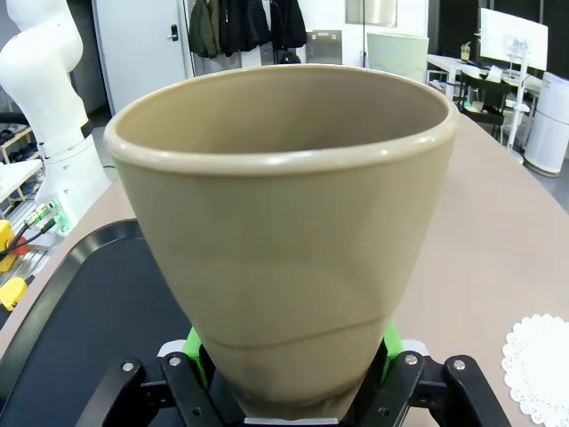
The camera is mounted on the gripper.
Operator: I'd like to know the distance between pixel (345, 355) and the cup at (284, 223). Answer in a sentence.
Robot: That's roughly 5.5 cm.
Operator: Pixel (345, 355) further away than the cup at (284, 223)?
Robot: Yep
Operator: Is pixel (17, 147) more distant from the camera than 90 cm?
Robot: Yep
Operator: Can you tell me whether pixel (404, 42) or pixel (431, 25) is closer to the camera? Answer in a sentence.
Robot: Pixel (404, 42) is closer.
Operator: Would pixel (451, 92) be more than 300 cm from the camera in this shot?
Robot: Nope
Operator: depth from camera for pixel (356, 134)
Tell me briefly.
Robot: Depth: 10.5 cm.
